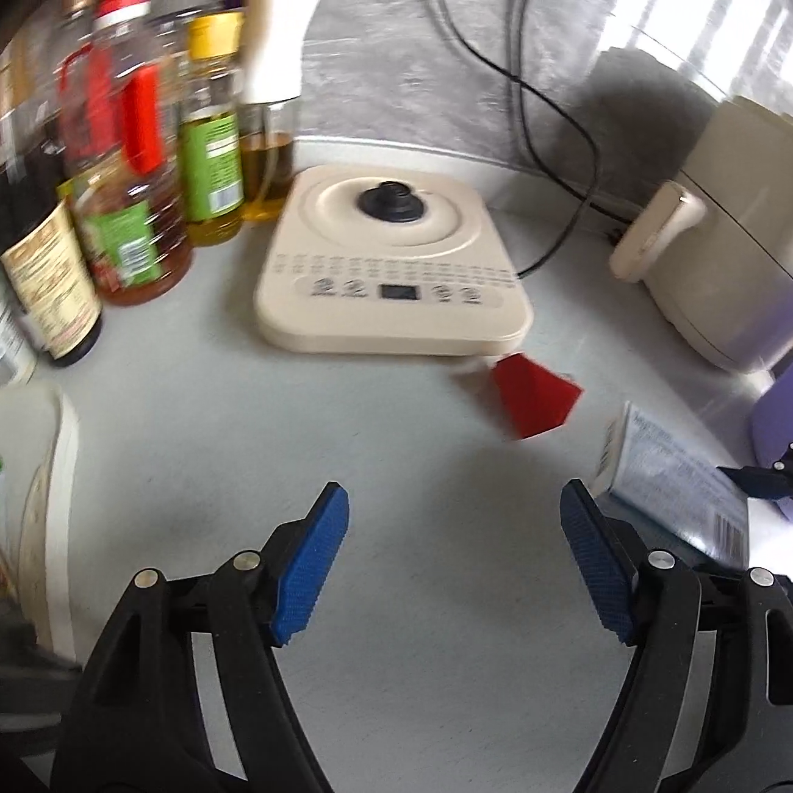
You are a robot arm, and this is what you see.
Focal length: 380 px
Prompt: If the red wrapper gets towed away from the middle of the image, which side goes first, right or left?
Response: right

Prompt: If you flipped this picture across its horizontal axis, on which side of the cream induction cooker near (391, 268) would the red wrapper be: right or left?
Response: right

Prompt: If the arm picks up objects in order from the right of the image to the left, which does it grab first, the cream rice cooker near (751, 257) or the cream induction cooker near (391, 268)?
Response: the cream rice cooker

